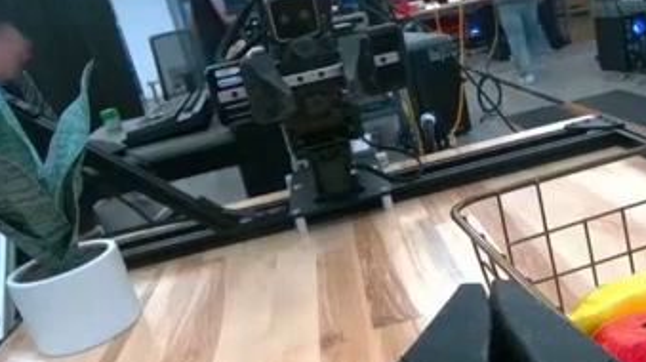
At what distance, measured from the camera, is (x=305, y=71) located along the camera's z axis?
1.984 feet

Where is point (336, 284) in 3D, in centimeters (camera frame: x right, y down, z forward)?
(1.4, 9.3, 55.0)

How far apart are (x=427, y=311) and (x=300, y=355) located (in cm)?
10.2

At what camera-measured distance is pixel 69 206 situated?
62.9cm

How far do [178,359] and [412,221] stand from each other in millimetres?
265

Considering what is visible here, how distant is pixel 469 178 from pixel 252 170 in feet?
1.788

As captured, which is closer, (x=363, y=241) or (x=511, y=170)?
(x=363, y=241)

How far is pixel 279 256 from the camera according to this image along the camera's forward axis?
0.648 m

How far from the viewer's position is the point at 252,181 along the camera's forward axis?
1.278 m

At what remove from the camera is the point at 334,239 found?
2.139 ft

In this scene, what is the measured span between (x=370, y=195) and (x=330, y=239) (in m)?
0.129

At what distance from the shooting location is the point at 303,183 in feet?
2.786

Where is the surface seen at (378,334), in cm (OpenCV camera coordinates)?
(4.3, 11.6, 45.7)

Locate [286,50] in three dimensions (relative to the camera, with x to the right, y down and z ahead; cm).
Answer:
(-3.1, -12.2, 59.3)

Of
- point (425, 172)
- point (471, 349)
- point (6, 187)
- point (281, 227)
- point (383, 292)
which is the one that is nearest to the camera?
point (471, 349)

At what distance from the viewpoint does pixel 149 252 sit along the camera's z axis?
79.7 cm

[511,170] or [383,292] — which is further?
[511,170]

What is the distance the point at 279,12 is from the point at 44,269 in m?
0.350

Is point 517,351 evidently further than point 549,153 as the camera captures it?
No

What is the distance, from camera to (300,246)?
0.661m

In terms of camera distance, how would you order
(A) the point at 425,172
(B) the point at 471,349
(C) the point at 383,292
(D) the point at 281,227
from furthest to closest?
(A) the point at 425,172 > (D) the point at 281,227 > (C) the point at 383,292 > (B) the point at 471,349

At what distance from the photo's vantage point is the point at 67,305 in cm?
60.7

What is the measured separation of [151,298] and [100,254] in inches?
3.41
